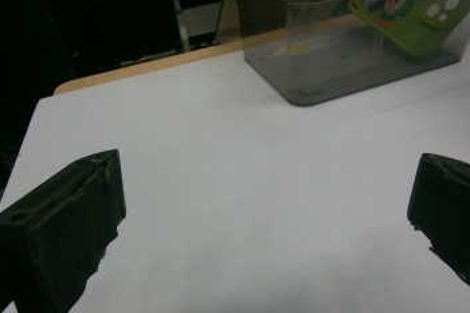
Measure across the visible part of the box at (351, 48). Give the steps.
Physical size ~ 25.5 cm
Opposite edges: (243, 48), (465, 48)
Apparent size = 465 - 243 = 222 px
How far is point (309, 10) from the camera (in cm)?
24.0
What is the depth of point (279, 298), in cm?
15.8
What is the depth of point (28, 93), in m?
1.273
